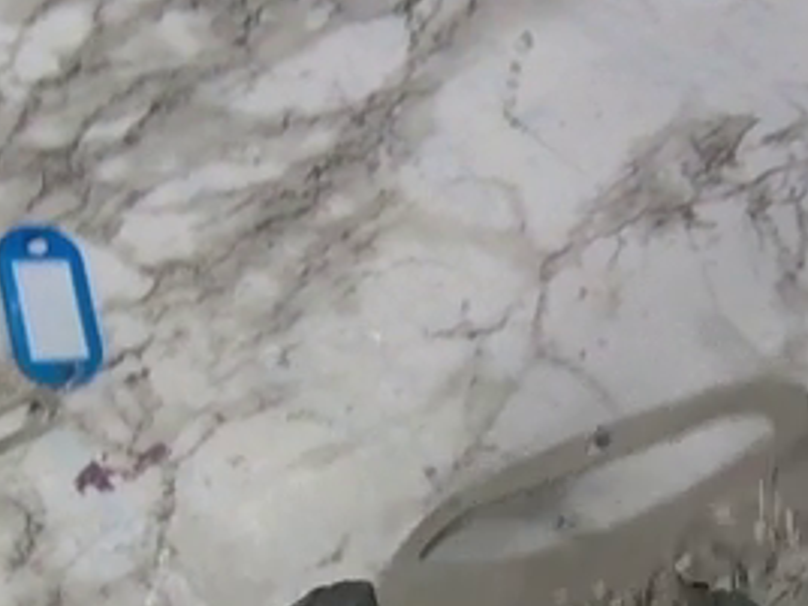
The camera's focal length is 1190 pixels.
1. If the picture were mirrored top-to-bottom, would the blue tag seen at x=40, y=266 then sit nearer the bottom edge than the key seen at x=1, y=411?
yes
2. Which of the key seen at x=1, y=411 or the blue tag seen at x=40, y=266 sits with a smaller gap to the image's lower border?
the key
